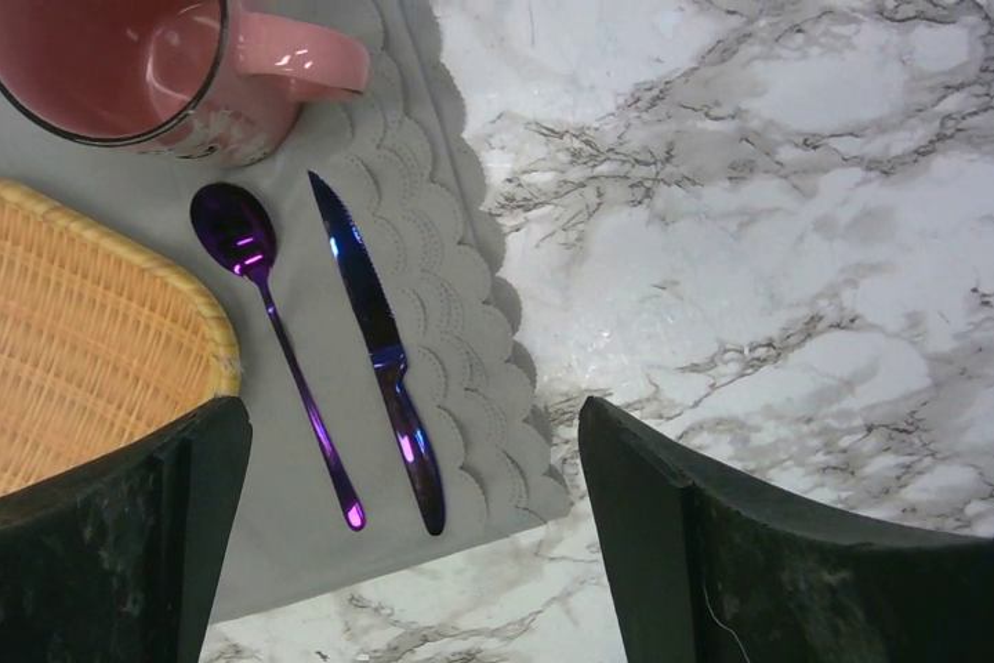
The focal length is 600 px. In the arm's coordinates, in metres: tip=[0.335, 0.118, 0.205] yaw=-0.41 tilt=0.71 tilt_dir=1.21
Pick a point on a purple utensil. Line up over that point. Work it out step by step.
Purple utensil: pixel (228, 214)
Where the gripper would land: (438, 317)
Gap right in the picture ≈ -0.103 m
Gap up in the picture ≈ 0.056 m
Picture right, in the arm's axes = (cos(yaw), sin(yaw)) = (cos(-0.41), sin(-0.41)) = (0.917, -0.399)
Picture up, in the arm's axes = (-sin(yaw), cos(yaw)) = (0.399, 0.917)
Move = gap right * picture right + gap up * picture up = -0.103 * (0.917, -0.399) + 0.056 * (0.399, 0.917) = (-0.072, 0.092) m
New position = tip + move = (0.335, 0.118) + (-0.072, 0.092) = (0.263, 0.210) m
Length of the move = sqrt((-0.072)^2 + 0.092^2) = 0.117 m
Lined up to begin with (within 0.02 m)? 0.117 >= 0.02, so no
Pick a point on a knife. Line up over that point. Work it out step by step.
Knife: pixel (362, 283)
Where the gripper would land: (438, 317)
Gap right in the picture ≈ -0.041 m
Gap up in the picture ≈ 0.018 m
Picture right, in the arm's axes = (cos(yaw), sin(yaw)) = (cos(-0.41), sin(-0.41)) = (0.917, -0.399)
Picture up, in the arm's axes = (-sin(yaw), cos(yaw)) = (0.399, 0.917)
Move = gap right * picture right + gap up * picture up = -0.041 * (0.917, -0.399) + 0.018 * (0.399, 0.917) = (-0.030, 0.033) m
New position = tip + move = (0.335, 0.118) + (-0.030, 0.033) = (0.305, 0.151) m
Length of the move = sqrt((-0.030)^2 + 0.033^2) = 0.045 m
Lined up to begin with (within 0.02 m)? 0.045 >= 0.02, so no
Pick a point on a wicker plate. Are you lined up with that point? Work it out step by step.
Wicker plate: pixel (40, 341)
Where the gripper would land: (438, 317)
Gap right in the picture ≈ -0.223 m
Gap up in the picture ≈ -0.012 m
Picture right, in the arm's axes = (cos(yaw), sin(yaw)) = (cos(-0.41), sin(-0.41)) = (0.917, -0.399)
Picture up, in the arm's axes = (-sin(yaw), cos(yaw)) = (0.399, 0.917)
Move = gap right * picture right + gap up * picture up = -0.223 * (0.917, -0.399) + (-0.012) * (0.399, 0.917) = (-0.209, 0.078) m
New position = tip + move = (0.335, 0.118) + (-0.209, 0.078) = (0.126, 0.196) m
Length of the move = sqrt((-0.209)^2 + 0.078^2) = 0.223 m
Lined up (within 0.02 m)? 0.223 >= 0.02, so no
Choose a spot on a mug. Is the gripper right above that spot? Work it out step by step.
Mug: pixel (178, 79)
Where the gripper would land: (438, 317)
Gap right in the picture ≈ -0.130 m
Gap up in the picture ≈ 0.123 m
Picture right, in the arm's axes = (cos(yaw), sin(yaw)) = (cos(-0.41), sin(-0.41)) = (0.917, -0.399)
Picture up, in the arm's axes = (-sin(yaw), cos(yaw)) = (0.399, 0.917)
Move = gap right * picture right + gap up * picture up = -0.130 * (0.917, -0.399) + 0.123 * (0.399, 0.917) = (-0.070, 0.165) m
New position = tip + move = (0.335, 0.118) + (-0.070, 0.165) = (0.265, 0.283) m
Length of the move = sqrt((-0.070)^2 + 0.165^2) = 0.179 m
Lined up (within 0.02 m)? 0.179 >= 0.02, so no
